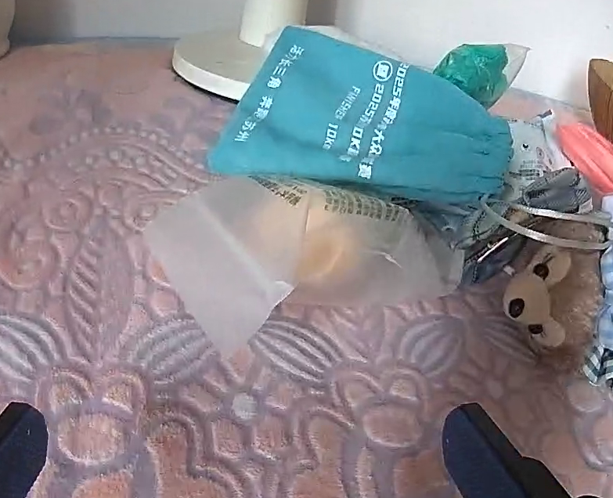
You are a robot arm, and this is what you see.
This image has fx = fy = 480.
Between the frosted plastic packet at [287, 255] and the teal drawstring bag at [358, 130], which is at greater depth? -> the teal drawstring bag
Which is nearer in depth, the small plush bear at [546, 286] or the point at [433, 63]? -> the small plush bear at [546, 286]
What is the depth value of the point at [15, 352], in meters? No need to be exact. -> roughly 0.14 meters
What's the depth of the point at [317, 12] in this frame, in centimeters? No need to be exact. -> roughly 41 centimeters
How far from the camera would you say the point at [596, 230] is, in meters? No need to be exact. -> roughly 0.17 meters
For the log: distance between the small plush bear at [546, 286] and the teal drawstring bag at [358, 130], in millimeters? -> roughly 100 millimeters
